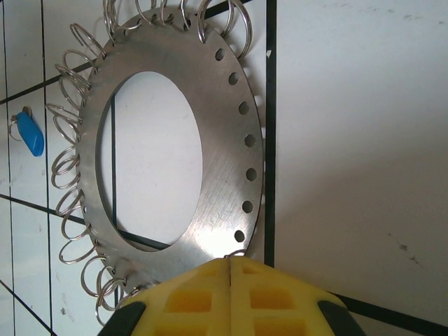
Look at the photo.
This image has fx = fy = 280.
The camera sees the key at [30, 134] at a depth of 9 inches.
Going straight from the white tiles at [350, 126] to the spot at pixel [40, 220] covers 10 inches.
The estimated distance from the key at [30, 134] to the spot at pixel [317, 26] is 9 inches.
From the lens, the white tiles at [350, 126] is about 3 inches away.
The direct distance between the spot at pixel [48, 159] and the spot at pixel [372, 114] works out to 9 inches.
